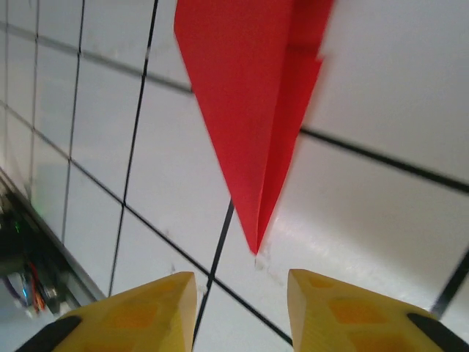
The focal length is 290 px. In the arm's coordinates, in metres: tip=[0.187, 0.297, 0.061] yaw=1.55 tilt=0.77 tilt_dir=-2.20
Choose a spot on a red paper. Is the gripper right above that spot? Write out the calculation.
Red paper: pixel (250, 50)
Where the gripper would land: (310, 247)
Gap right in the image ~ -0.029 m
Gap up in the image ~ 0.095 m
Image right, in the arm's axes = (cos(yaw), sin(yaw)) = (cos(1.55), sin(1.55)) = (0.021, 1.000)
Image up, in the arm's axes = (-sin(yaw), cos(yaw)) = (-1.000, 0.021)
Move = gap right * image right + gap up * image up = -0.029 * (0.021, 1.000) + 0.095 * (-1.000, 0.021) = (-0.096, -0.027) m
New position = tip + move = (0.187, 0.297) + (-0.096, -0.027) = (0.091, 0.270) m
Length of the move = sqrt((-0.096)**2 + (-0.027)**2) = 0.100 m
Lined up (within 0.02 m)? 0.100 >= 0.02, so no
